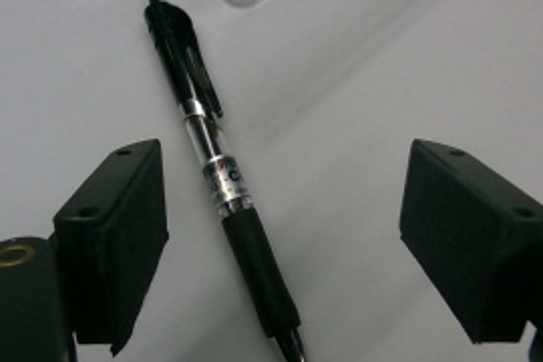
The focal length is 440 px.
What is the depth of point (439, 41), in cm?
17.1
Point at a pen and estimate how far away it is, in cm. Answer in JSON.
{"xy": [171, 25], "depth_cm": 15.9}
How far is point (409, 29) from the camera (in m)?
0.173
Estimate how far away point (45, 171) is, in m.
0.151
